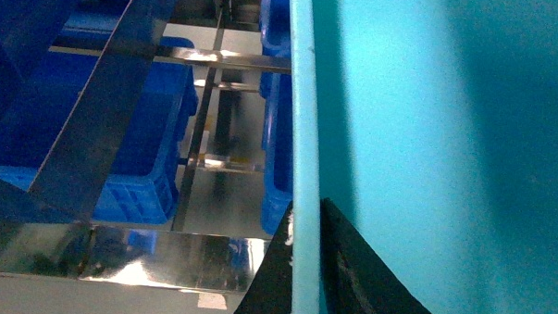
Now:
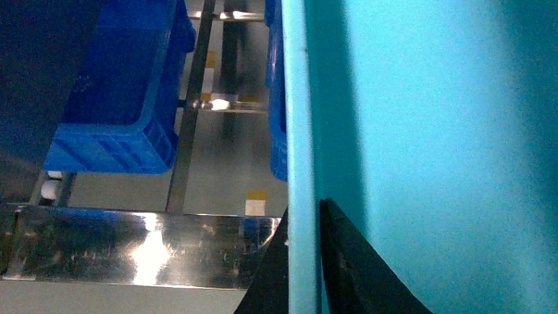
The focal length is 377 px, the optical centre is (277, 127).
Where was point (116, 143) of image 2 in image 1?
[127, 192]
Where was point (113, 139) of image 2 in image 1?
[125, 188]
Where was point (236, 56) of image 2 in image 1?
[230, 120]
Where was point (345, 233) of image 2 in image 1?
on the gripper
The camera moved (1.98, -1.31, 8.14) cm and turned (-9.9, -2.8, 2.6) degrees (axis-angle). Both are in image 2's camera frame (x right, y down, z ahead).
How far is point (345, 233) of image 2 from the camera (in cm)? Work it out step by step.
Same point in image 1: it moves with the camera, so can't triangulate
Depth: about 8.2 cm
